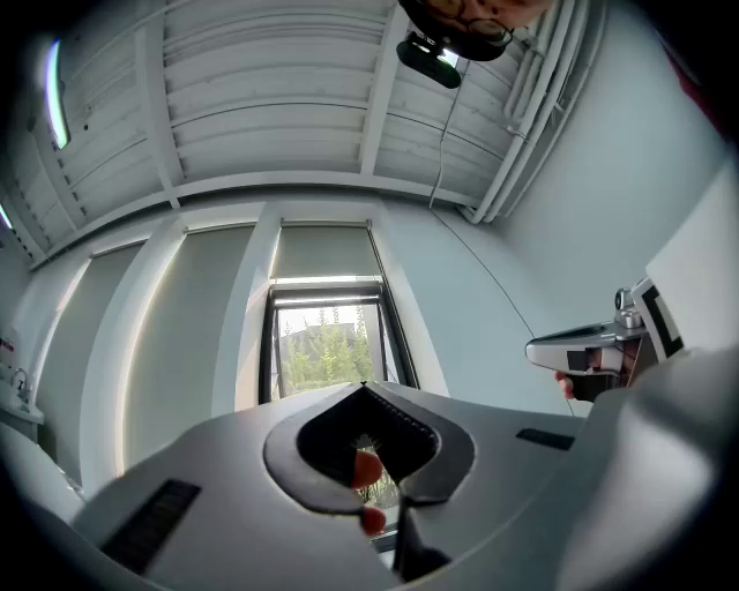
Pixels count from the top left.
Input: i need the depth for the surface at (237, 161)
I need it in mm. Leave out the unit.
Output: 1029
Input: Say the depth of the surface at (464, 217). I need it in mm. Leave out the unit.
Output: 1663
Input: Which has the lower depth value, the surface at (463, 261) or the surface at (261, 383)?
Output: surface at (261, 383)
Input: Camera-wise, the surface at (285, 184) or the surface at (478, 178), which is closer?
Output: surface at (285, 184)
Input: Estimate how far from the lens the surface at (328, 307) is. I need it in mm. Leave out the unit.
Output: 1157
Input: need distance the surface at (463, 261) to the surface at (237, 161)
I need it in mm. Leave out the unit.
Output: 1962
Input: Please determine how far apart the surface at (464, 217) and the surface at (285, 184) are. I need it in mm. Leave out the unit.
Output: 1811
